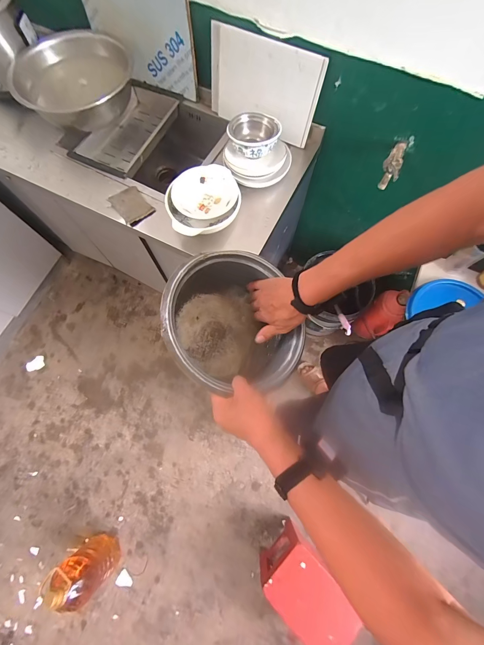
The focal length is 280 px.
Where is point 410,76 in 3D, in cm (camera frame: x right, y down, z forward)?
(40.9, -59.5, 67.9)

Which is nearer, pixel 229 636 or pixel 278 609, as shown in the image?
pixel 278 609

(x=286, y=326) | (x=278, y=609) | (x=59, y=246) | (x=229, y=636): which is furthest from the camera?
(x=59, y=246)

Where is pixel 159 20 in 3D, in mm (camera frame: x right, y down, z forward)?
(-232, -848, 787)

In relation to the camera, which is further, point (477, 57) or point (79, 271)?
point (79, 271)

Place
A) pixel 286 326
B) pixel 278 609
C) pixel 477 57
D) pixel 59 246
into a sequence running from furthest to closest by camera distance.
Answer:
pixel 59 246, pixel 278 609, pixel 477 57, pixel 286 326

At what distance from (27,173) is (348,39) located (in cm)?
102.0

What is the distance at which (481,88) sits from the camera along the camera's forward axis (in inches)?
25.47

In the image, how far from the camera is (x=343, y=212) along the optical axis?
1.105 meters

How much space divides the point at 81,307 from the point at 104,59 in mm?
1104

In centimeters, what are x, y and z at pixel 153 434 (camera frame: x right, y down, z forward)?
(-42.9, 54.3, 135.9)

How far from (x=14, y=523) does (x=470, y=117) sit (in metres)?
2.221

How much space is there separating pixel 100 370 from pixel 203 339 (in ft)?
3.522

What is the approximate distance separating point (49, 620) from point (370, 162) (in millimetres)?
2177

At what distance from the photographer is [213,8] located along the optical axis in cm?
72.6

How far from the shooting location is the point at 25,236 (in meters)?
1.394

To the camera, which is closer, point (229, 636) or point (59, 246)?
point (229, 636)

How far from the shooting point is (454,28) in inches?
24.28

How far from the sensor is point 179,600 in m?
1.164

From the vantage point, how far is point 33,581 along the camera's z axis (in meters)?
1.207

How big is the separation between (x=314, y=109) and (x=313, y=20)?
0.189 metres

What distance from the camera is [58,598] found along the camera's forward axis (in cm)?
92.6

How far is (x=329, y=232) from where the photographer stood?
120.9cm
